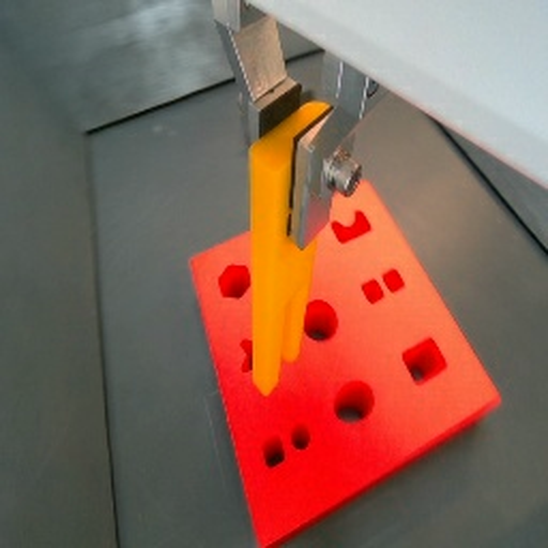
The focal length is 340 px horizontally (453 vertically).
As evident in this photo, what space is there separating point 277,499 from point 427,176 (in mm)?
387

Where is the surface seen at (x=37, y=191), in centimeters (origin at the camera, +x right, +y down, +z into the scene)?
(-29.4, -8.1, 42.5)

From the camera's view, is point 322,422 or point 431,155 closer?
point 322,422

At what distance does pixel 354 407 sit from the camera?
0.333 meters

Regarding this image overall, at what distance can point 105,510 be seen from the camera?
30.3cm

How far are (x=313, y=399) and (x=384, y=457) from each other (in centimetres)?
6.7

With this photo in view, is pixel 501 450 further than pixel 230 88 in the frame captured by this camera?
No

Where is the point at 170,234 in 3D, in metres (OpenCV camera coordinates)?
(-0.133, -0.043, 0.459)

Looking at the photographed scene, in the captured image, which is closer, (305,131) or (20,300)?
(305,131)

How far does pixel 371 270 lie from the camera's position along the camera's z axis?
354mm

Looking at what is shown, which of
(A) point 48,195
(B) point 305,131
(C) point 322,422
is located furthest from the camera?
(A) point 48,195

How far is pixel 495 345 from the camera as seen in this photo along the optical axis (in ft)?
1.183

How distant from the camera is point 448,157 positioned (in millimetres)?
490

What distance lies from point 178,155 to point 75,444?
0.343m

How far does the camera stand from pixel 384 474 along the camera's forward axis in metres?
0.270

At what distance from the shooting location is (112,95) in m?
0.563

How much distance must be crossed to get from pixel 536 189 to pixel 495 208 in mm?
44

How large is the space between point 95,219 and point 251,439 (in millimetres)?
346

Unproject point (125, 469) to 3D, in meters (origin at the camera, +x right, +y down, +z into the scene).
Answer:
(-0.141, 0.144, 0.330)

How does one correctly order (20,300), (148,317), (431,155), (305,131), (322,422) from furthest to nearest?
(431,155) → (148,317) → (20,300) → (322,422) → (305,131)

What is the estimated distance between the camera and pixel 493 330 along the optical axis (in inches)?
14.52

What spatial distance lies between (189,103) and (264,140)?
0.518m

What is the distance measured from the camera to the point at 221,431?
340 millimetres
